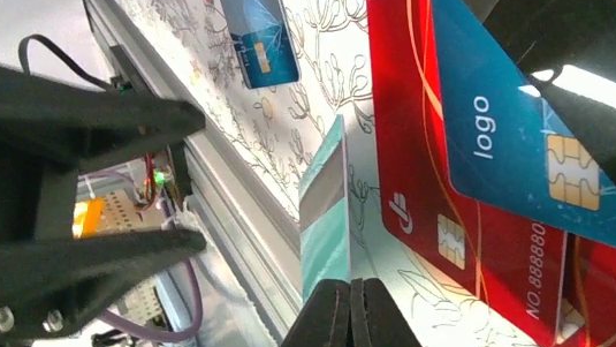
If the image is turned a quarter turn counterclockwise, does the red card located at <432, 180> end up lower or higher than the blue logo card located at <549, 146>?
Lower.
If a bug swapped left and right in a detector, which object would it wrongly call the left one, the red card located at <432, 180> or the blue logo card located at <549, 146>?
The blue logo card.
